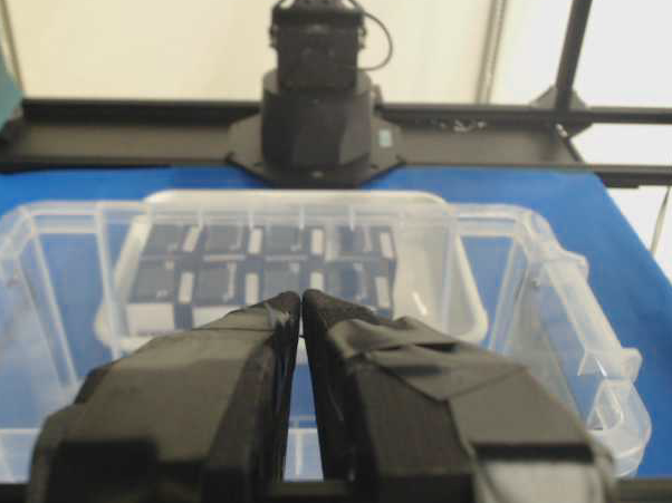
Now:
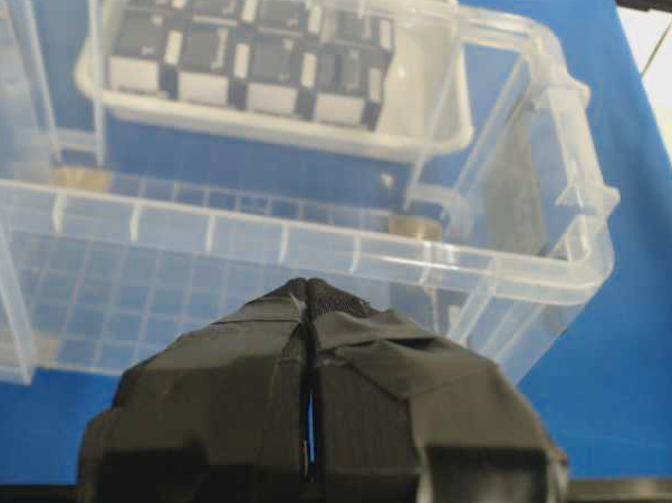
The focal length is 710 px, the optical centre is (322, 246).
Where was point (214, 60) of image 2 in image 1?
[226, 292]
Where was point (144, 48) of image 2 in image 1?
[159, 292]
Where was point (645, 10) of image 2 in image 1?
[635, 187]
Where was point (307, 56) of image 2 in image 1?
[314, 275]
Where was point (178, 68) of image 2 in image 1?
[191, 305]
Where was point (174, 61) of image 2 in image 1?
[188, 299]
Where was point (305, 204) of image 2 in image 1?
hidden
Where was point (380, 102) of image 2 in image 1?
[390, 307]
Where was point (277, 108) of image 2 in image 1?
hidden
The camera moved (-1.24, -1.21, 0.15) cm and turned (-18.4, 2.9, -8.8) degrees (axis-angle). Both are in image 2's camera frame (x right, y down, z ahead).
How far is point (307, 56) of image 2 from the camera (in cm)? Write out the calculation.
In image 1: (314, 275)
Lens distortion: small
Corrected for the turn = (314, 275) rotated by (18.4, -2.9, 8.8) degrees = (290, 38)
Shift in y = 38 - 56 = -18 px
Pixels from centre = 38 - 246 = -208 px
Depth = (focal length · move down - pixels from centre · move ahead) / shift = (710 · (-1.21) - (-208) · 0.15) / (-18) = (-859.1 - (-31.2)) / (-18) = -827.9 / (-18) = 46.0 cm
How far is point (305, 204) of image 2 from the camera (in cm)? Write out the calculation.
In image 1: hidden, so can't triangulate
Estimated depth ≈ 52.6 cm
